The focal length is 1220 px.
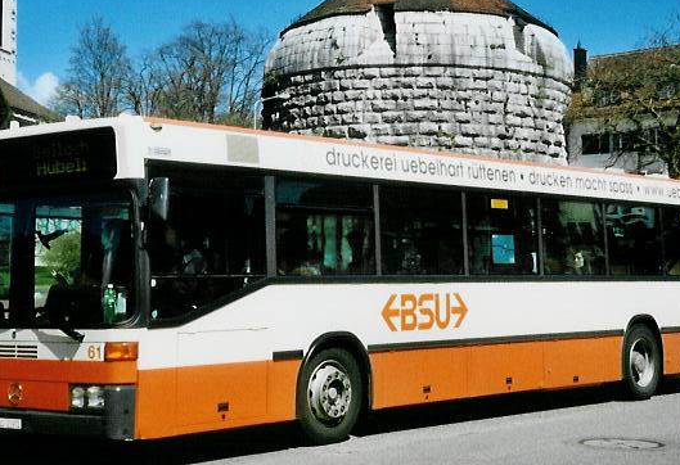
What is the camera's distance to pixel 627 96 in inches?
1271

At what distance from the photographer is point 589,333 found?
48.1ft

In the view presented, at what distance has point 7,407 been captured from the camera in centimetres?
965

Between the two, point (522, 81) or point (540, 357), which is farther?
point (522, 81)

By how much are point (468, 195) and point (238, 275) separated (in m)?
3.47

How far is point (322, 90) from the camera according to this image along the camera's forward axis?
115 ft

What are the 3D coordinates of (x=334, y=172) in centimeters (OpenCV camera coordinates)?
(-5, -56, 1135)

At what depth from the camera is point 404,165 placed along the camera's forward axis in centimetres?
1213

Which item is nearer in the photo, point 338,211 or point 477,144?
point 338,211

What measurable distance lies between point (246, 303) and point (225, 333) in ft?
1.16

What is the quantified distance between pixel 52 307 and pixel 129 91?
160 feet

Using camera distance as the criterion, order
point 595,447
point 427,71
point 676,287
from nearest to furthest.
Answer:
point 595,447
point 676,287
point 427,71

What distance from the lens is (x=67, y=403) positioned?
9307 mm

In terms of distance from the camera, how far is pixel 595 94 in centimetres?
3360

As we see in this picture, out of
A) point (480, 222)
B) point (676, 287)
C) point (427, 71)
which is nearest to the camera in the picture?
point (480, 222)

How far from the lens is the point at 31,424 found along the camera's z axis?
9.43 m

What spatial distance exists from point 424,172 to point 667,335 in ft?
18.0

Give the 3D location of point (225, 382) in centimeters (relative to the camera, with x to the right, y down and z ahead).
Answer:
(-94, 122, 1004)

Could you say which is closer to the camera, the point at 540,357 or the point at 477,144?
the point at 540,357

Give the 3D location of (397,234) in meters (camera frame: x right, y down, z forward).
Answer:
(0.57, 0.02, 12.03)

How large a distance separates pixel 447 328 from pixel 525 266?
5.27 ft

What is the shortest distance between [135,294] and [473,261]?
468 cm

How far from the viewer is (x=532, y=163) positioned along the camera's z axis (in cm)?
1399
